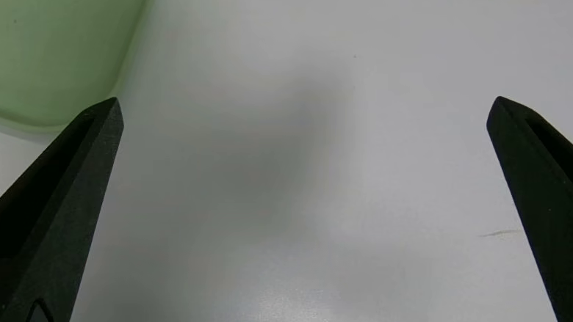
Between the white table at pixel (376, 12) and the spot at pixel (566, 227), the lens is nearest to the spot at pixel (566, 227).
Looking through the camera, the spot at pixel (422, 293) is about 23.7cm away.
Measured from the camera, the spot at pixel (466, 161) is 24.9cm away.
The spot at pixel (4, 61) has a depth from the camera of 21.3cm.
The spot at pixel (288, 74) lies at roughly 23.8cm from the camera.
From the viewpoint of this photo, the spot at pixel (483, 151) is 25.2cm away.
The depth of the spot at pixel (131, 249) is 21.6cm.
